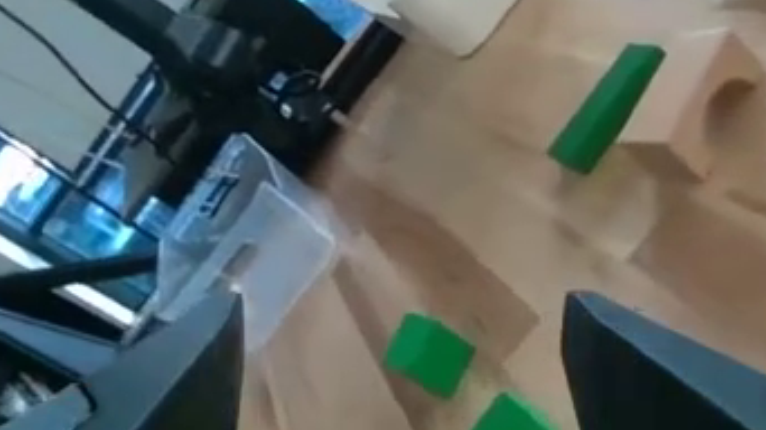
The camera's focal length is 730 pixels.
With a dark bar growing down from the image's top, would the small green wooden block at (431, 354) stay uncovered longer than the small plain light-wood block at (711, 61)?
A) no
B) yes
B
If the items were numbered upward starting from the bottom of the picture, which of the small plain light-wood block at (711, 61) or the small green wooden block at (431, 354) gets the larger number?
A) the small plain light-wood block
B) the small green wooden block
A
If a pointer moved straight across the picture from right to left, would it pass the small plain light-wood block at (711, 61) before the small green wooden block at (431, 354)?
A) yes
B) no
A
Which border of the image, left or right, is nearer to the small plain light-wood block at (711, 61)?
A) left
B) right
B
